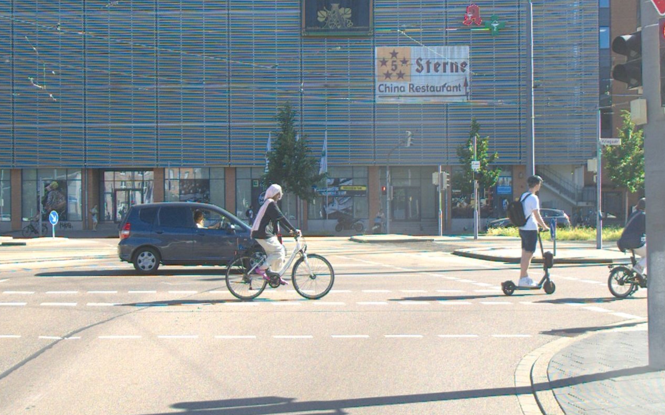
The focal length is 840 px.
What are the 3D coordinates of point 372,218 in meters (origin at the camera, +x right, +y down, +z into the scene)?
(2.98, 0.84, 63.34)

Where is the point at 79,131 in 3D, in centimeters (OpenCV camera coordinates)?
(-1884, -542, 6176)

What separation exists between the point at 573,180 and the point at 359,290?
55.1 metres

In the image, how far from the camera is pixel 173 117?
6217 centimetres

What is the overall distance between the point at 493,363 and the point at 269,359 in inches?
90.4

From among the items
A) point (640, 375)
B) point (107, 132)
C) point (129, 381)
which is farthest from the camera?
point (107, 132)

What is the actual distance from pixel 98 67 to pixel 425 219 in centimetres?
2717

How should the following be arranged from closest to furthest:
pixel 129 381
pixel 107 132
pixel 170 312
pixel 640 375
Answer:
pixel 129 381 < pixel 640 375 < pixel 170 312 < pixel 107 132

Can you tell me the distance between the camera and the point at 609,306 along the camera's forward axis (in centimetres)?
1345

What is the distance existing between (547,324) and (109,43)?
55538 mm

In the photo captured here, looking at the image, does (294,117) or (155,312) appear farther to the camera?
(294,117)

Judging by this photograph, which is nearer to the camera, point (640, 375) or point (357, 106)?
point (640, 375)

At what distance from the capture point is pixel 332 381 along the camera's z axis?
758 cm

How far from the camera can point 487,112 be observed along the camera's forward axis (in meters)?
63.2

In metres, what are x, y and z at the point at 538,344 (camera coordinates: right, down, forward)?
(2.38, 1.52, 9.98)

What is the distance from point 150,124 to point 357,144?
15.4 metres

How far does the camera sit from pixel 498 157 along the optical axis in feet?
208

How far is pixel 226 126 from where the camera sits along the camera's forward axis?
205ft

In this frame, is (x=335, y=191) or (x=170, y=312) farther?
(x=335, y=191)

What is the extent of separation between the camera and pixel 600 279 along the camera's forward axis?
14898 mm

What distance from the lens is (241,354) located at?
8.84 m

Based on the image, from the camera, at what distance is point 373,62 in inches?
2474

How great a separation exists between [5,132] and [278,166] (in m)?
22.3
